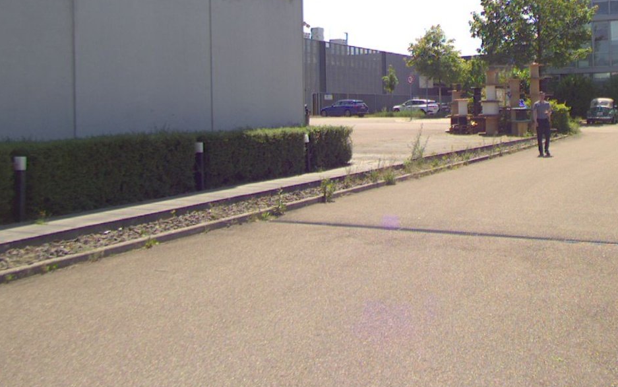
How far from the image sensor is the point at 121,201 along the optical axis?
9288mm

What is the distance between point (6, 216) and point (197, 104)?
178 inches

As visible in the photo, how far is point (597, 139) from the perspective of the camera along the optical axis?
2278cm

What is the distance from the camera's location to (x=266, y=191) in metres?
10.2

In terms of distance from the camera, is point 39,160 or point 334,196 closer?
point 39,160

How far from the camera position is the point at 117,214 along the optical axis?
26.7 feet

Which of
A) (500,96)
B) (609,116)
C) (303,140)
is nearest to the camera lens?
(303,140)

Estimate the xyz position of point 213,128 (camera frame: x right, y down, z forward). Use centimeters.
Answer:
(-174, -118, 1244)

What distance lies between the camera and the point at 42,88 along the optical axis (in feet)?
31.5

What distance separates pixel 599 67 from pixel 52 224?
44.2 meters

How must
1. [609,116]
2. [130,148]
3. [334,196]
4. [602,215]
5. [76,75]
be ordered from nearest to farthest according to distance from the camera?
[602,215] < [130,148] < [76,75] < [334,196] < [609,116]

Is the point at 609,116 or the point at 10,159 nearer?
the point at 10,159

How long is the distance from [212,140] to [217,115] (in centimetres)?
199

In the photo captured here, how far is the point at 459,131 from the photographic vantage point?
27625 mm

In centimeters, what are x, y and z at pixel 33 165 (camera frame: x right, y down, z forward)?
(-321, -35, 823)

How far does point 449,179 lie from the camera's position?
12443 mm

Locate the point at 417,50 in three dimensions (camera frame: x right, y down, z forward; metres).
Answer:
(8.12, -10.23, 47.74)

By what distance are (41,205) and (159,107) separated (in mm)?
3319

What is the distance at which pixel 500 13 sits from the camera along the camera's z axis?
37013 millimetres

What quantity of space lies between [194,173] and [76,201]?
8.14ft

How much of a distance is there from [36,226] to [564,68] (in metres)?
44.1

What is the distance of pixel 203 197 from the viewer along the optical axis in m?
9.33

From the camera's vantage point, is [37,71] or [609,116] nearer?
[37,71]
